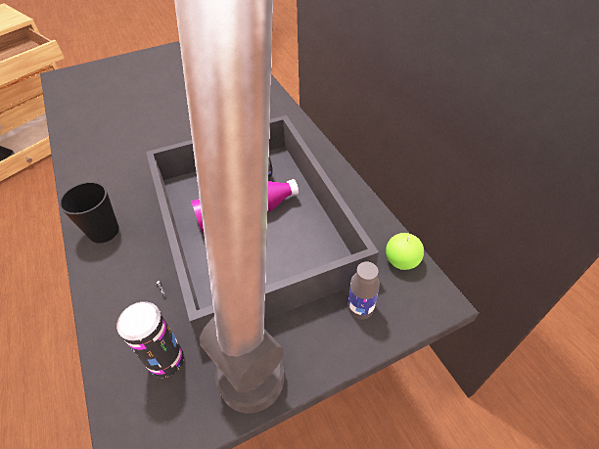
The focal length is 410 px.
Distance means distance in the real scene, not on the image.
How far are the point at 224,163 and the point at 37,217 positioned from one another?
1.89 metres

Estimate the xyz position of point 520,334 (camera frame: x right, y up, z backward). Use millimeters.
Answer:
(509, -253, -943)

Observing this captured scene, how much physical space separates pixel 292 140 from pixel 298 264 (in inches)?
11.17

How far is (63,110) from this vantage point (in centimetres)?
104.5

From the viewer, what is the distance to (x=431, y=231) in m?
1.13

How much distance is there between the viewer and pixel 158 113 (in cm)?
102.4

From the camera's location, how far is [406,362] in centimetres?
134.6

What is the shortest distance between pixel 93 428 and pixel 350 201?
56.3 centimetres

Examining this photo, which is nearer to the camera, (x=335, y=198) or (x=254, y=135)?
(x=254, y=135)

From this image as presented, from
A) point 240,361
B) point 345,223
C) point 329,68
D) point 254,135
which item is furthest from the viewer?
point 329,68

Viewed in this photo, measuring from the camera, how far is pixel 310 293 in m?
0.65

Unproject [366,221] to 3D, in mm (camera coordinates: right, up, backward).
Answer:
(128, 6, -778)

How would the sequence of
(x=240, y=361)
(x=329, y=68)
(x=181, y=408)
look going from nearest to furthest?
1. (x=240, y=361)
2. (x=181, y=408)
3. (x=329, y=68)

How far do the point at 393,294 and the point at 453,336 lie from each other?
2.157 ft

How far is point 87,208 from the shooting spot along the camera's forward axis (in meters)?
0.76

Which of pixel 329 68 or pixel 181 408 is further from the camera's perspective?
pixel 329 68

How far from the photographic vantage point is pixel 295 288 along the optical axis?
2.022 ft

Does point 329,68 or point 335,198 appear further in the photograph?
point 329,68

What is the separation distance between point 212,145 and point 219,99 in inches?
1.37

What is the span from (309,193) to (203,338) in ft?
1.35

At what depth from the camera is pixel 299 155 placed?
33.07 inches

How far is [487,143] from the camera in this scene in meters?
0.83

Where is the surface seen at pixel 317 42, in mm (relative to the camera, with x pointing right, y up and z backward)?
(59, 598, -1339)
